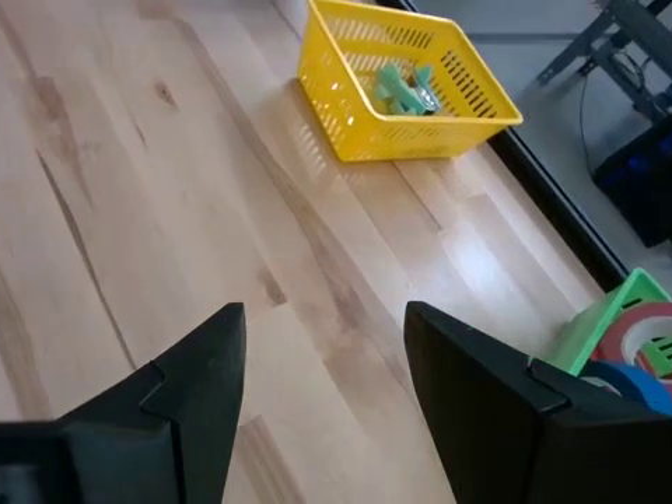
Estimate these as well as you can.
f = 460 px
### In the wrist cam, what up/down offset separates the end effector's pointing axis from the yellow basket at (361, 37) (inches)?
up: 3.4

### Is 6 inches more than the distance from the fingertips to the red tape roll at (651, 321)?
no

### Along the approach direction, how far must the gripper still advance to reach the yellow basket at (361, 37) (inches)?
11.4

### distance left right from fingers to the yellow basket at (361, 37) (inches)?
right: 1.7

